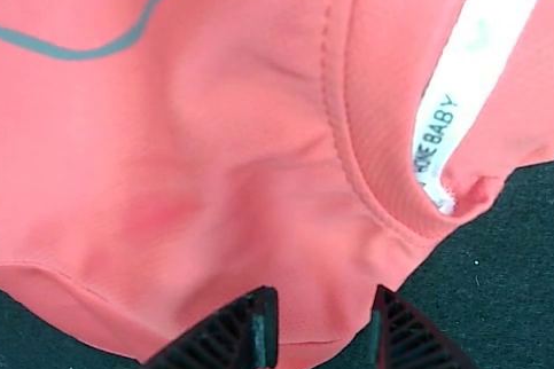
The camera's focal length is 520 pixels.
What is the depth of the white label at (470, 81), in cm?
10.4
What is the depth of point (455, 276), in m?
0.184
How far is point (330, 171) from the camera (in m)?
0.129
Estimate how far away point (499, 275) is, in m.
0.181
